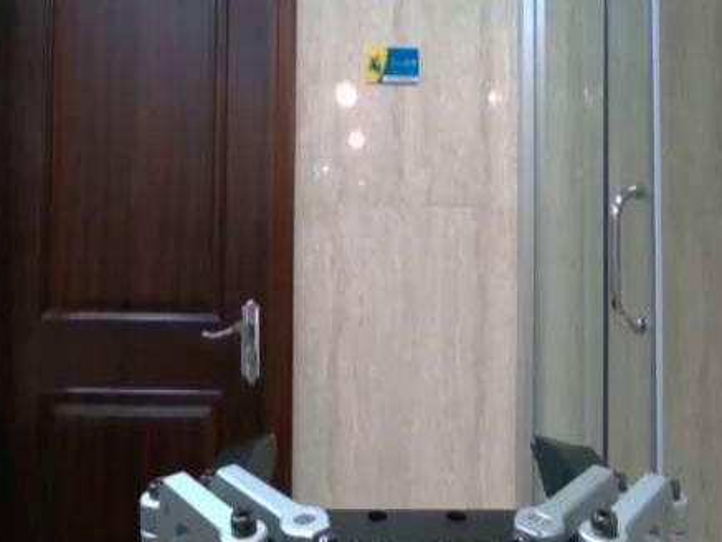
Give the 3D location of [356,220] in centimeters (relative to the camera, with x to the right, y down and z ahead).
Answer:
(-0.9, -8.8, 124.6)

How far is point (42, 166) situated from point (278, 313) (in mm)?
671

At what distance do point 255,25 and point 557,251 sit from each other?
32.97 inches

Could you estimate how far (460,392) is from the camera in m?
1.234

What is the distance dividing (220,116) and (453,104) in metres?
0.572

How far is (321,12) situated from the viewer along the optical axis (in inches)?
49.67

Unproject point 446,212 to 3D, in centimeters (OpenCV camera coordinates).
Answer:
(20.0, -10.2, 124.5)

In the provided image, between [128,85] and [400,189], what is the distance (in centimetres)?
71.0

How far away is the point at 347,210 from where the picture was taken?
4.090 feet

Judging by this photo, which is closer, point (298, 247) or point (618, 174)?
point (618, 174)

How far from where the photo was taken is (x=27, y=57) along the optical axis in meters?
1.365

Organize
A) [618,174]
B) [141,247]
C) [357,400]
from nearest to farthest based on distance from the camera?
[618,174], [357,400], [141,247]

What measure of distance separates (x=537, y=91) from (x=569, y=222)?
0.234m

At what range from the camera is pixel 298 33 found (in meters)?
1.261

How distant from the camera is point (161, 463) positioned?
1.341 m

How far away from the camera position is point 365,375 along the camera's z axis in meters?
1.236

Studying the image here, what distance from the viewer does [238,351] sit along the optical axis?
1338 mm

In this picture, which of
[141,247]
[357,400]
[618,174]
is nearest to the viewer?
[618,174]

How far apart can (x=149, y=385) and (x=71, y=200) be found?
39.3cm

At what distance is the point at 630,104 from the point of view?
2.747 feet

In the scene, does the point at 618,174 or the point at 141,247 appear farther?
the point at 141,247

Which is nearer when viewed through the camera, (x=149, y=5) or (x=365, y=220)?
(x=365, y=220)

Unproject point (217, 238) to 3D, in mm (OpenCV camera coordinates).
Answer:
(-352, -60, 1347)
